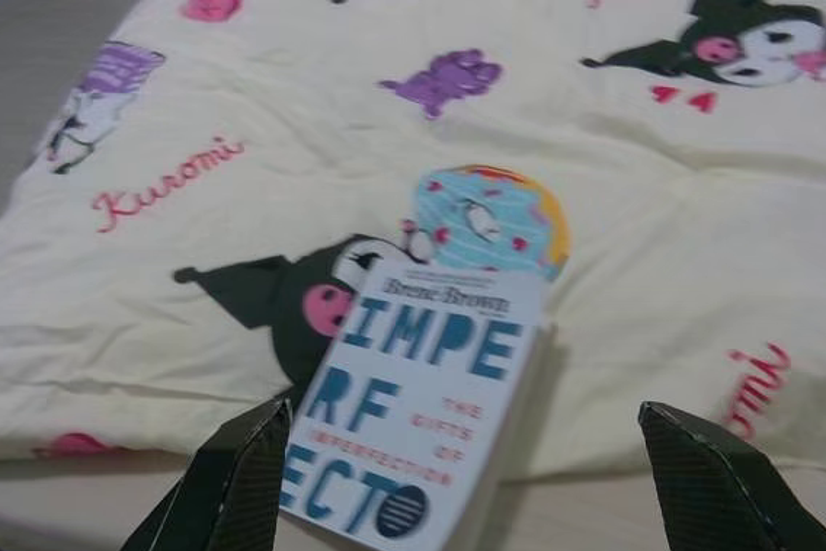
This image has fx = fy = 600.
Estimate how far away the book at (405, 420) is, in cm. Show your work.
Actual size ≈ 19.3 cm
Edge pixels: (364, 544), (456, 271)
Size in the image = √((456 − 364)² + (544 − 271)²) = 288 px
Distance = focal length × actual size / size in the image = 600 × 19.3 / 288 = 40.2 cm
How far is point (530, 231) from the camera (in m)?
0.46
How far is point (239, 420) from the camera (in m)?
0.10
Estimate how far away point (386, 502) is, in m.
0.36
